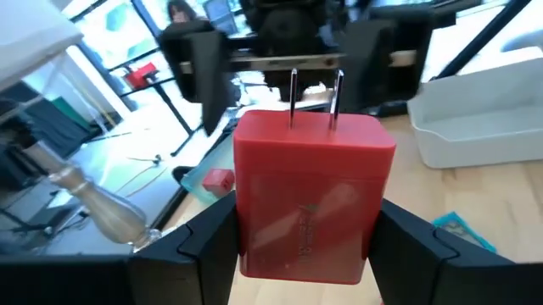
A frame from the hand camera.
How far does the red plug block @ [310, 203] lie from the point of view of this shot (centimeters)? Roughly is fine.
Around 8cm

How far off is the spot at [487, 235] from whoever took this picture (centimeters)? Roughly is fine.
Around 32cm

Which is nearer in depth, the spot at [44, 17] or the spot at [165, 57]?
The spot at [165, 57]

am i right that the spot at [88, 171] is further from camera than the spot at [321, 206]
Yes

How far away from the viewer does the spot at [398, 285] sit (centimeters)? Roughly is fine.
Around 8cm

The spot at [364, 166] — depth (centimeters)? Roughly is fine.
Around 8cm

